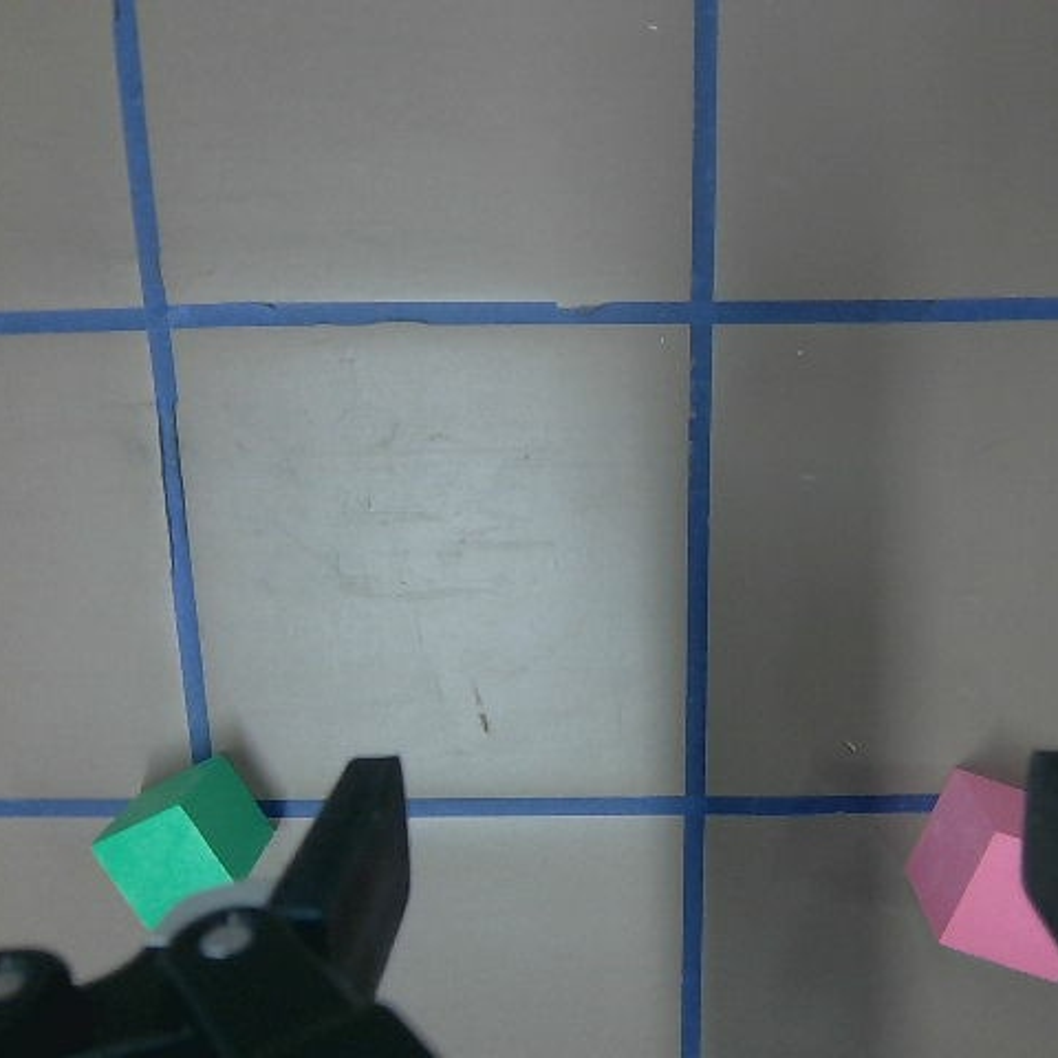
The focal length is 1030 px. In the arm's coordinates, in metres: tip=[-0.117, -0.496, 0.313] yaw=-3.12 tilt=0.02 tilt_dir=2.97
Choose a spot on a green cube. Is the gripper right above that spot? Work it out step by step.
Green cube: at (192, 836)
Spot straight below the gripper: (665, 467)
Offset right in the image ~ -0.211 m
Offset up in the image ~ -0.155 m
Image right, in the arm's axes = (cos(yaw), sin(yaw)) = (cos(-3.12), sin(-3.12)) = (-1.000, -0.022)
Image up, in the arm's axes = (-sin(yaw), cos(yaw)) = (0.022, -1.000)
Move = offset right * image right + offset up * image up = -0.211 * (-1.000, -0.022) + (-0.155) * (0.022, -1.000) = (0.208, 0.160) m
New position = tip + move = (-0.117, -0.496) + (0.208, 0.160) = (0.091, -0.336) m
Distance to move = sqrt(0.208**2 + 0.160**2) = 0.262 m
Lined up (within 0.02 m)? 0.262 >= 0.02, so no
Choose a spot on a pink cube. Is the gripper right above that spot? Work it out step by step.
Pink cube: at (966, 860)
Spot straight below the gripper: (665, 467)
Offset right in the image ~ 0.131 m
Offset up in the image ~ -0.172 m
Image right, in the arm's axes = (cos(yaw), sin(yaw)) = (cos(-3.12), sin(-3.12)) = (-1.000, -0.022)
Image up, in the arm's axes = (-sin(yaw), cos(yaw)) = (0.022, -1.000)
Move = offset right * image right + offset up * image up = 0.131 * (-1.000, -0.022) + (-0.172) * (0.022, -1.000) = (-0.135, 0.169) m
New position = tip + move = (-0.117, -0.496) + (-0.135, 0.169) = (-0.252, -0.327) m
Distance to move = sqrt((-0.135)**2 + 0.169**2) = 0.216 m
Lined up (within 0.02 m)? 0.216 >= 0.02, so no
